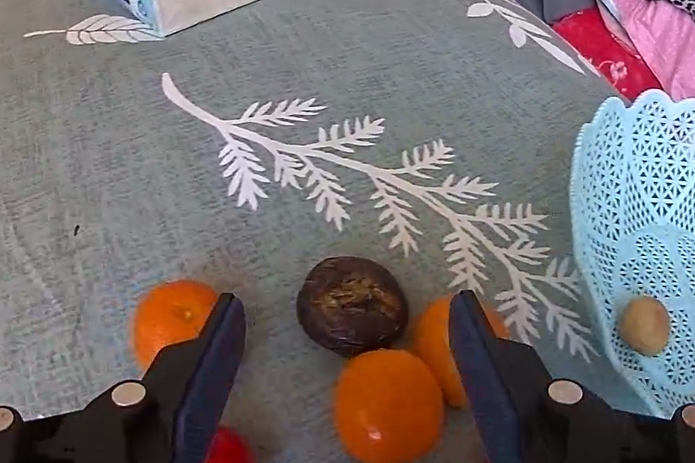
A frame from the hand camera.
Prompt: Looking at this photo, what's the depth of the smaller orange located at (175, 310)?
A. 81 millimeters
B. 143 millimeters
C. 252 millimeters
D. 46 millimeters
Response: B. 143 millimeters

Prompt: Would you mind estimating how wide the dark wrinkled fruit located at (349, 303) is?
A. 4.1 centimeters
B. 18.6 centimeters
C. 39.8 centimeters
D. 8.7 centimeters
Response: A. 4.1 centimeters

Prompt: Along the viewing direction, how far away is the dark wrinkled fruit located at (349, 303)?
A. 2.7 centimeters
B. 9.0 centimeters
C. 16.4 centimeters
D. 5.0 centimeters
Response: C. 16.4 centimeters

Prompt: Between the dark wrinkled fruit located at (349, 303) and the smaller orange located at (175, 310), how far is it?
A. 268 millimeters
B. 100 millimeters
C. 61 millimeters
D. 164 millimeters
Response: C. 61 millimeters

